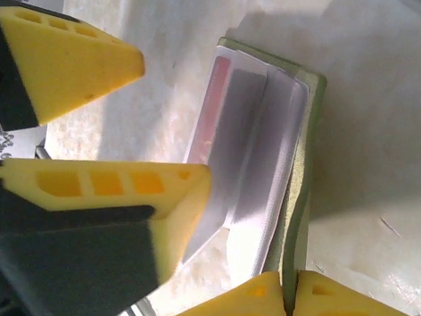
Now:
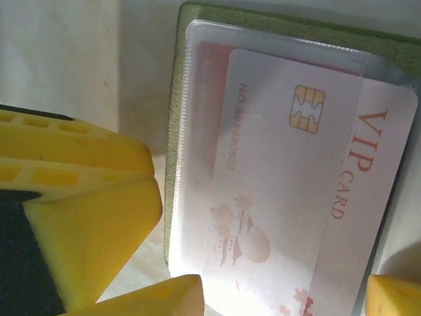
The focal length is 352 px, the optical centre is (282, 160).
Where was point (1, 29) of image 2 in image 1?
[192, 39]
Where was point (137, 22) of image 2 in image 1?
[278, 40]
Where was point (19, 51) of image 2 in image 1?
[198, 53]
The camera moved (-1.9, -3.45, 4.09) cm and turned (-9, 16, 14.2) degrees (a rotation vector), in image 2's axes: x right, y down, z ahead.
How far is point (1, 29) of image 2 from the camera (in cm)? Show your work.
Match in image 1: (192, 39)
Lens distortion: too large to triangulate
Estimated depth ≈ 17.0 cm
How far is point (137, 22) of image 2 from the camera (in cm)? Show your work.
Match in image 1: (278, 40)
Lens distortion: small
Corrected for the turn = (278, 40) rotated by (9, -16, -14.2) degrees = (132, -16)
Disparity in y = -16 − 22 = -38 px
Pixels from centre = -16 − 160 = -176 px
Depth = (focal length × move down − pixels from centre × move ahead) / disparity = (352 × (-3.45) − (-176) × 4.09) / (-38) = (-1214.4 − (-719.84)) / (-38) = -494.56 / (-38) = 13.0 cm
